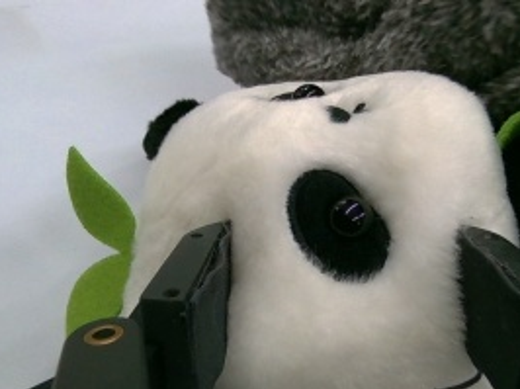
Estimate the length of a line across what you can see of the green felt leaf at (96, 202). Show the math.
Real size ≈ 1.7 cm
Opposite edges: (81, 218), (112, 188)
Apparent size = √((112 - 81)² + (218 - 188)²) = 43 px
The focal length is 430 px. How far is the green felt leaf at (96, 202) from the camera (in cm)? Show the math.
Distance from the camera = focal length × real size / apparent size = 430 × 1.7 / 43 = 17.0 cm
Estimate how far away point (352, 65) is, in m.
0.157
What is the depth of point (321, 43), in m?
0.165
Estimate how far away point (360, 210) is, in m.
0.094
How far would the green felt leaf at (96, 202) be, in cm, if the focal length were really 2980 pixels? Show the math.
Distance from the camera = focal length × real size / apparent size = 2980 × 1.7 / 43 = 117.8 cm
